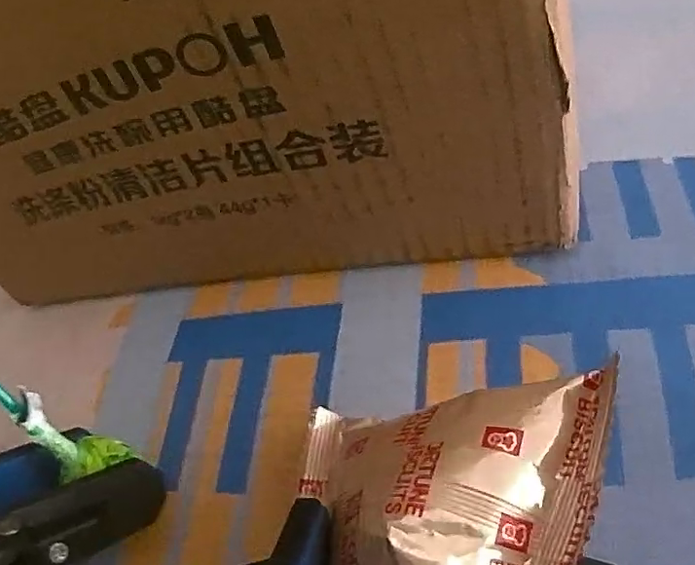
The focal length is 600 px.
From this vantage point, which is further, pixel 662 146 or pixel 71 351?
pixel 71 351

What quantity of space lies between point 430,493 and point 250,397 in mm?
95

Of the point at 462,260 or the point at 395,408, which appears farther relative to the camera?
the point at 462,260

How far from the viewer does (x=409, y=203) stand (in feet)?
0.539

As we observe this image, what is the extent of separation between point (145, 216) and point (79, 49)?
0.064 metres

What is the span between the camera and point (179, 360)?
7.73 inches

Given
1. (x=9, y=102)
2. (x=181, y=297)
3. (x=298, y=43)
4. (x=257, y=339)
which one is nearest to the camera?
(x=298, y=43)

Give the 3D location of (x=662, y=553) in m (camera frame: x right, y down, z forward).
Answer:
(0.070, 0.060, 0.111)

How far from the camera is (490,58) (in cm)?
12.3

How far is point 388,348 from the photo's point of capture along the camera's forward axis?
6.78 inches

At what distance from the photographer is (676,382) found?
136 mm

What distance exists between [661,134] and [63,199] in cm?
21.0

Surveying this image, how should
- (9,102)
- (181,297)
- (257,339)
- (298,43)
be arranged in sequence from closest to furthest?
(298,43) < (9,102) < (257,339) < (181,297)

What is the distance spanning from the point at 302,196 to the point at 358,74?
4.6 cm

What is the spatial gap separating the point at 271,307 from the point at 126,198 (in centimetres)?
6.0

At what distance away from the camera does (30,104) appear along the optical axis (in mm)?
150

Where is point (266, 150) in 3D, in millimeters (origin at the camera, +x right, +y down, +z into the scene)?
(-22, -35, 156)

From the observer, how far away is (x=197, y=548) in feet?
0.491

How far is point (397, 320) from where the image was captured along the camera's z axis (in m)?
0.177

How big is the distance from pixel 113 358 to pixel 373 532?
148 millimetres

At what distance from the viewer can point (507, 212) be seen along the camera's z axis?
0.161 metres

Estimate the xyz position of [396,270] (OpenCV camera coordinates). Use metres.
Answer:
(0.015, -0.004, 0.190)

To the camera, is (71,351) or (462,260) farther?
(71,351)
